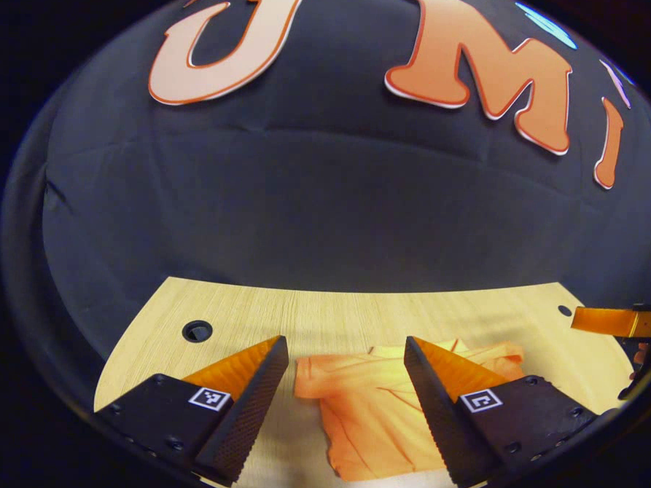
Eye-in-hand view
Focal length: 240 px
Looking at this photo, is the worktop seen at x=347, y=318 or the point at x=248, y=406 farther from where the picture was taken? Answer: the worktop seen at x=347, y=318
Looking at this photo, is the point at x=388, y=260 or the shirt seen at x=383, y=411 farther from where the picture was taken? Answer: the point at x=388, y=260
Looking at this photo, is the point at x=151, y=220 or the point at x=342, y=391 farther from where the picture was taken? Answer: the point at x=151, y=220
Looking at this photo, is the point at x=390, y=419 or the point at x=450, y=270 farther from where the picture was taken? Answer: the point at x=450, y=270
